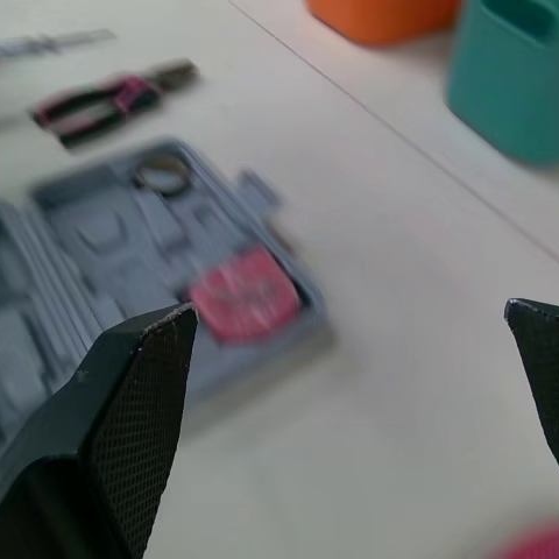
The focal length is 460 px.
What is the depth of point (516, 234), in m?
0.355
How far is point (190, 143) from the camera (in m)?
0.393
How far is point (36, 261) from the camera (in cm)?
27.5
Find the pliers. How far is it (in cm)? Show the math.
Position in the image: (80, 115)
Opposite edges: (43, 128), (195, 71)
Apparent span = √((195 − 43)² + (128 − 71)²) = 162 px
True span ≈ 15.1 cm
Distance from the camera = focal length × true span ÷ apparent span = 460 × 15.1 ÷ 162 = 42.9 cm
